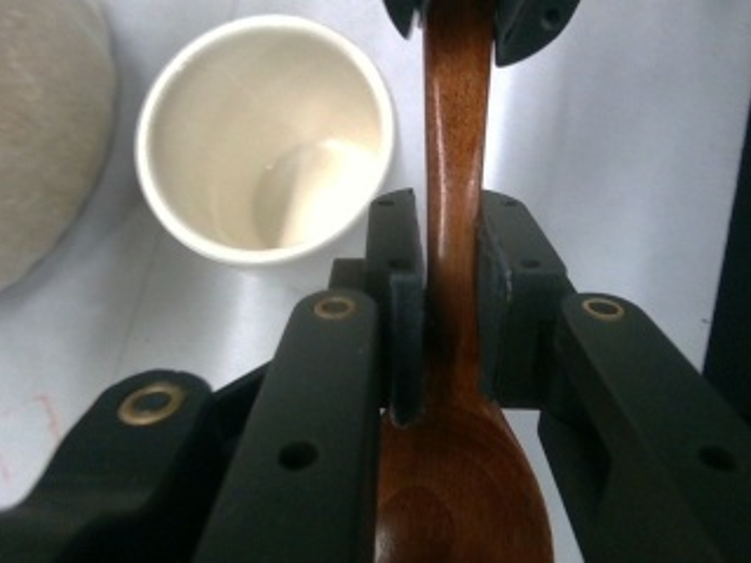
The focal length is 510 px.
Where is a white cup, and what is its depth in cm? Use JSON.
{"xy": [266, 134], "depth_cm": 16.8}
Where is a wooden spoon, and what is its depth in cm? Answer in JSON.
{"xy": [463, 512], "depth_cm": 9.6}
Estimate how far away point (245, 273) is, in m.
0.190
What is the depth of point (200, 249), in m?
0.117
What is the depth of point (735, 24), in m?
0.190
